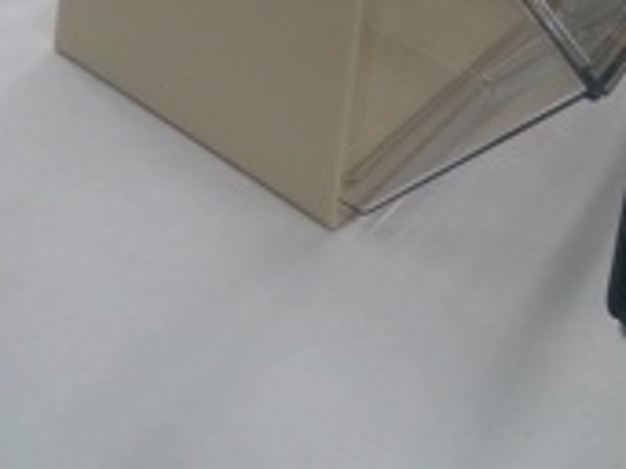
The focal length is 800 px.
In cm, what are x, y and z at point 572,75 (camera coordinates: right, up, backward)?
(6.4, 4.0, -20.3)

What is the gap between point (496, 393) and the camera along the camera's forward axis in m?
0.230

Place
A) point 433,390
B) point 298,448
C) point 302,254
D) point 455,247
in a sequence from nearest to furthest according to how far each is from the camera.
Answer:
point 298,448, point 433,390, point 302,254, point 455,247

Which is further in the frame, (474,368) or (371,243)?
(371,243)

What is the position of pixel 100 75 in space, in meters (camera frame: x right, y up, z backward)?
(-0.077, 0.058, -0.278)

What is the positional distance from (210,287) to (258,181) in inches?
2.01

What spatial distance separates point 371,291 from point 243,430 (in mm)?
68

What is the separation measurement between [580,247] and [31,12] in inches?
8.87

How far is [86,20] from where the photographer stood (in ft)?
0.884

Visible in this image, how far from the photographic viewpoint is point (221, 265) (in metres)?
0.233

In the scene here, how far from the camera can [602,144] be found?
0.357m

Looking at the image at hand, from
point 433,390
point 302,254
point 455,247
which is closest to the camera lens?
point 433,390

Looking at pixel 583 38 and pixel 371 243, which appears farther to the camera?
pixel 371 243

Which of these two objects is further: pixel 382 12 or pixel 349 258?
pixel 349 258

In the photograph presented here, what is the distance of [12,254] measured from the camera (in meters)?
0.211

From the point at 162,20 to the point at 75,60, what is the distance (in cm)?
5.0

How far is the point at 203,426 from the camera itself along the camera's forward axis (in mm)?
192

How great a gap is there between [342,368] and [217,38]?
10.7 centimetres

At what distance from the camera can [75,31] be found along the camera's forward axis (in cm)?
27.5

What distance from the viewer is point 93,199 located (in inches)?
9.30

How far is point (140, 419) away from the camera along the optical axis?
0.188 m

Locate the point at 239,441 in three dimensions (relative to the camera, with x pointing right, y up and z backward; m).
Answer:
(-0.018, -0.049, -0.192)

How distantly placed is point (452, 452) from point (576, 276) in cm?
9.7
